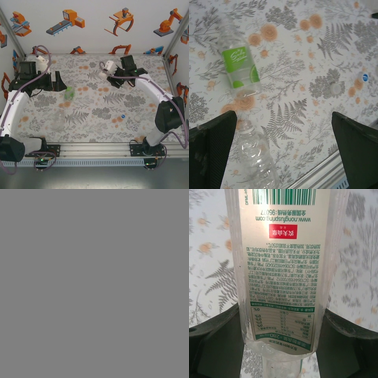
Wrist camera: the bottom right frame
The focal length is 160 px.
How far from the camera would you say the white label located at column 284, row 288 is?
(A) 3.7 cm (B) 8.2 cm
B
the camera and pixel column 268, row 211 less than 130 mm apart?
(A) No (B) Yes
B
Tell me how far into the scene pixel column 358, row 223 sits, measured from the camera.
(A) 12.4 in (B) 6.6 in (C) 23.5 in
A
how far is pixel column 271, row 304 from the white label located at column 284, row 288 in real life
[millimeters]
13 mm
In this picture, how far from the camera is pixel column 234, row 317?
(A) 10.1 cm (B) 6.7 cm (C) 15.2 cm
A
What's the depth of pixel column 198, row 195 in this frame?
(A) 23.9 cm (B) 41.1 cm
A
